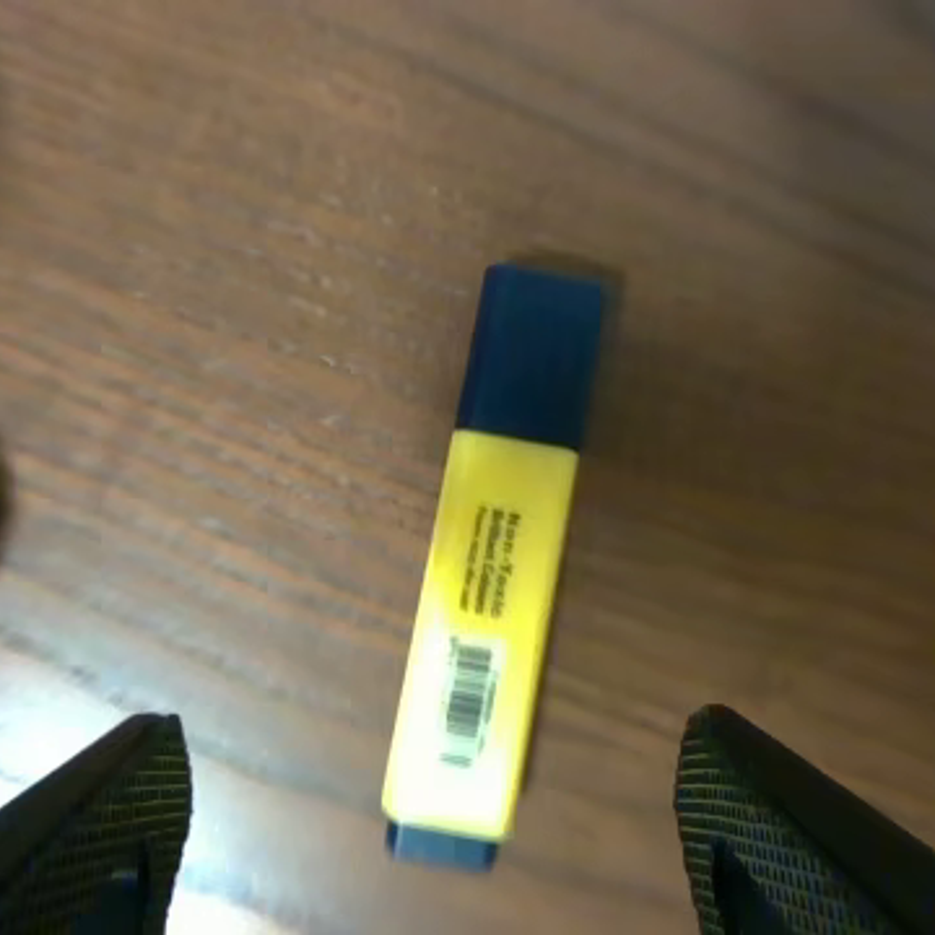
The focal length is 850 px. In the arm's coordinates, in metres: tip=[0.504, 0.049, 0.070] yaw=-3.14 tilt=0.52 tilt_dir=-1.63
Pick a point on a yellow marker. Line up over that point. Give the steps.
Yellow marker: at (512, 466)
Going straight down, the gripper lands at: (415, 680)
Offset right in the image ≈ 0.018 m
Offset up in the image ≈ 0.041 m
Image right, in the arm's axes = (cos(yaw), sin(yaw)) = (cos(-3.14), sin(-3.14)) = (-1.000, -0.002)
Image up, in the arm's axes = (-sin(yaw), cos(yaw)) = (0.002, -1.000)
Move = offset right × image right + offset up × image up = 0.018 × (-1.000, -0.002) + 0.041 × (0.002, -1.000) = (-0.018, -0.041) m
Target = tip + move = (0.504, 0.049) + (-0.018, -0.041) = (0.486, 0.008) m
Length of the move = √((-0.018)² + (-0.041)²) = 0.045 m
Lined up already (within 0.02 m)? 0.045 ≥ 0.02, so no
